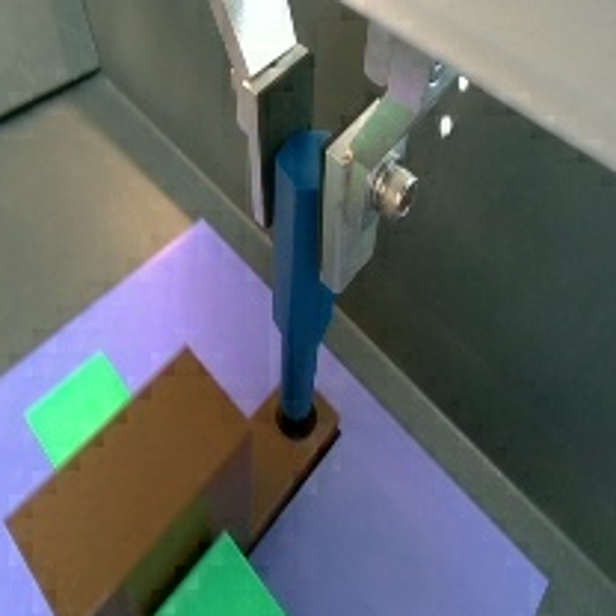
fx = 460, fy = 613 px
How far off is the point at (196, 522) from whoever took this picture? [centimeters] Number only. 12.9
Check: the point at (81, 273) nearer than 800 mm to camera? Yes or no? yes
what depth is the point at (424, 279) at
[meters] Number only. 0.285
